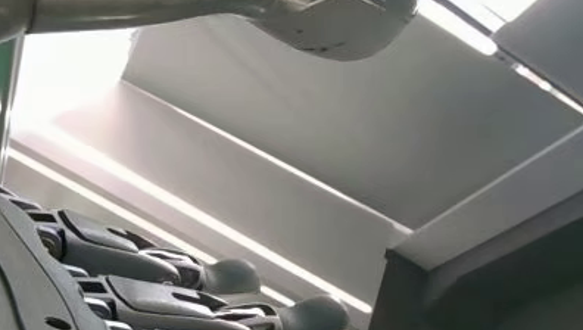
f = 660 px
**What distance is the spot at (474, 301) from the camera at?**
That's 446.0 cm.

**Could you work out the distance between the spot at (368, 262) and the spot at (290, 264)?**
Somewhere around 56.9 cm.

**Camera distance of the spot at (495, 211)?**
Depth: 394.8 cm.

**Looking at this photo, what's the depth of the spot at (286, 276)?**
Approximately 441.0 cm.

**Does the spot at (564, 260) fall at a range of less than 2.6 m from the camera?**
no

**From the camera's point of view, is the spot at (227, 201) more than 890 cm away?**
no

